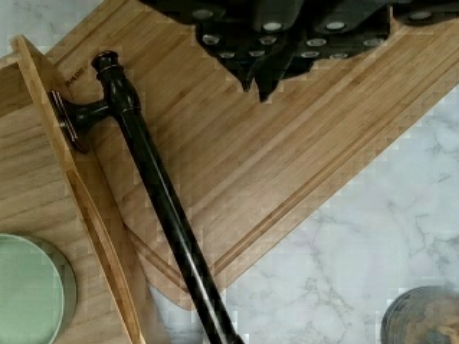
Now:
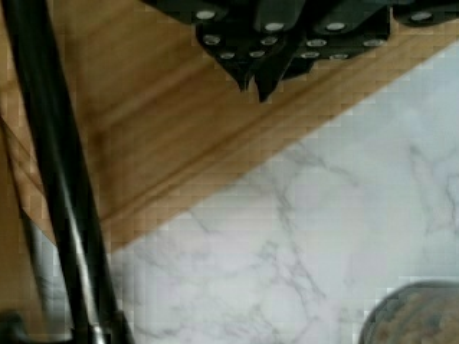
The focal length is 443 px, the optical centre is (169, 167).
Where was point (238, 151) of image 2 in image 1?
[279, 221]
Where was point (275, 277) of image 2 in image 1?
[318, 300]
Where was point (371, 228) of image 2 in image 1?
[374, 258]
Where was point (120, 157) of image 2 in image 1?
[203, 236]
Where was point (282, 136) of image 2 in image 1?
[305, 207]
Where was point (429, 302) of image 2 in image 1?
[419, 301]
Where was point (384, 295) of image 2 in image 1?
[393, 300]
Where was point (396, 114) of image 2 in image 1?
[375, 182]
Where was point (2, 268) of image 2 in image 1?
[152, 320]
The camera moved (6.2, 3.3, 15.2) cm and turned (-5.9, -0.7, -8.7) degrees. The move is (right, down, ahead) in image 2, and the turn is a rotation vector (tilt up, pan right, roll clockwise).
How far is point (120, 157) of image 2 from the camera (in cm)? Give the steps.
Match in image 1: (203, 236)
Lens distortion: small
Without the rotation = (203, 236) rotated by (5.9, 0.7, 8.7) degrees = (201, 195)
Disparity in x = 201 - 120 = 81 px
Pixels from centre = 201 - 169 = 32 px
Depth = (focal length · move right - pixels from centre · move ahead) / disparity = (443 · 6.2 - 32 · 15.2) / 81 = (2746.6 - 486.4) / 81 = 2260.2 / 81 = 27.9 cm
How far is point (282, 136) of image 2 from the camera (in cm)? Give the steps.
Match in image 1: (305, 207)
Lens distortion: small
Without the rotation = (305, 207) rotated by (5.9, 0.7, 8.7) degrees = (306, 182)
Disparity in y = 182 - 136 = 46 px
Pixels from centre = 182 - 167 = 15 px
Depth = (focal length · move down - pixels from centre · move ahead) / disparity = (443 · 3.3 - 15 · 15.2) / 46 = (1461.9 - 228) / 46 = 1233.9 / 46 = 26.8 cm
